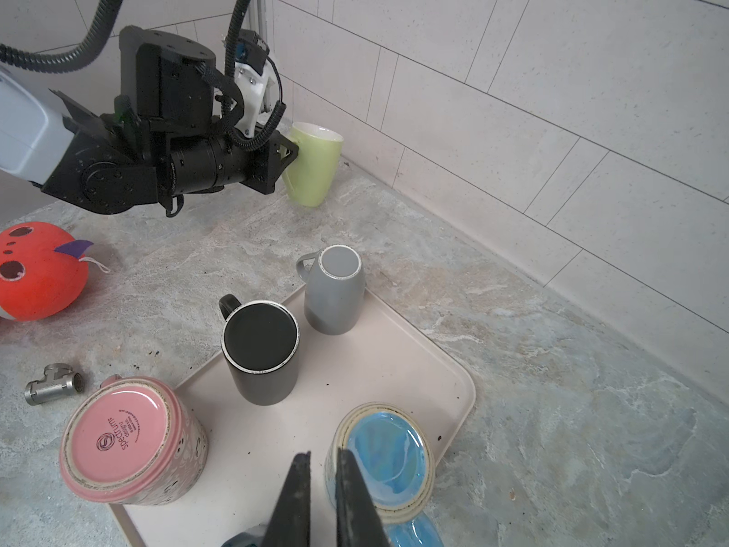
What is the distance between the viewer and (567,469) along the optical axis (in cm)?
38.7

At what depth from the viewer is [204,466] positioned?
29.8 centimetres

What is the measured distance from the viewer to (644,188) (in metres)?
0.45

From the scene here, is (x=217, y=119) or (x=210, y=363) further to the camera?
(x=210, y=363)

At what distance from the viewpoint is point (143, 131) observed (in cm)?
24.4

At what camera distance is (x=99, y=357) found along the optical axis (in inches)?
13.35

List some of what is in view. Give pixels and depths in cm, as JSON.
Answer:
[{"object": "blue mug", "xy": [389, 455], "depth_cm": 24.2}]

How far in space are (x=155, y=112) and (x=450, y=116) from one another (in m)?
0.45

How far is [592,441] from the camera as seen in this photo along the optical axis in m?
0.42

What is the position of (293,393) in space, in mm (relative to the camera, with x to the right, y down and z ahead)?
(-90, 141, 365)

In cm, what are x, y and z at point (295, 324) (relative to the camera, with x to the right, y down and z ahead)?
(-7.6, 5.2, 31.5)

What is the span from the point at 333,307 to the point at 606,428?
383mm

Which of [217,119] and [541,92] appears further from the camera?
[541,92]

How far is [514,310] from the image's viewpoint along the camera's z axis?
1.710 feet

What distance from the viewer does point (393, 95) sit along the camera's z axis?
587mm

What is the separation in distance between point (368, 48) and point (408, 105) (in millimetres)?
115

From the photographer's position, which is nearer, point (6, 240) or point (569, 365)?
point (6, 240)

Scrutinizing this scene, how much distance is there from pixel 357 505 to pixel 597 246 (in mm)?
569
